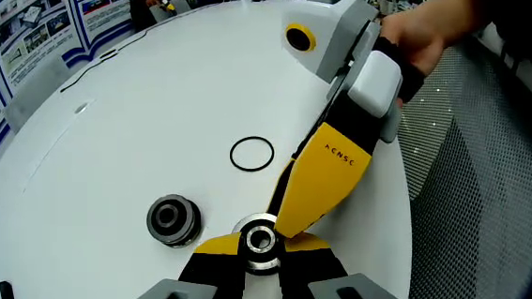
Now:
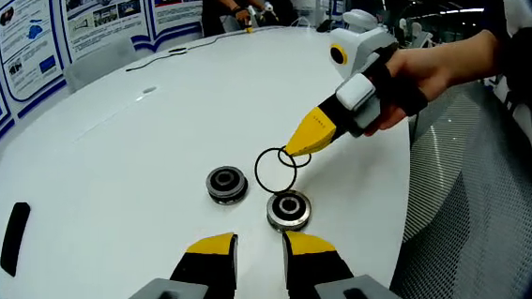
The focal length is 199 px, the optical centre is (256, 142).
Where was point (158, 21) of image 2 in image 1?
[89, 28]
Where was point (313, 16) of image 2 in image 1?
out of view
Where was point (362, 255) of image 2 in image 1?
[368, 268]
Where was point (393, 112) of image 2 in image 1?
moved
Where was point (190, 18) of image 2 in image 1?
[121, 17]
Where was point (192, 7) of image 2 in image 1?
[122, 6]
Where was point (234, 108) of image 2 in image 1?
[168, 107]
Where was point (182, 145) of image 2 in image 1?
[117, 173]
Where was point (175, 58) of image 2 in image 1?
[106, 64]
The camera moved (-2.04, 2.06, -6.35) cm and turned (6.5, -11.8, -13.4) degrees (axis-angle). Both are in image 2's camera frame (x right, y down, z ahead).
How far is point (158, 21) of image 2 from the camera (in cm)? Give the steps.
In image 1: (89, 28)
Lens distortion: too large to triangulate
Depth: about 180.4 cm
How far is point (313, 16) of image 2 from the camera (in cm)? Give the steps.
In image 1: out of view, so can't triangulate
Depth: about 205.5 cm
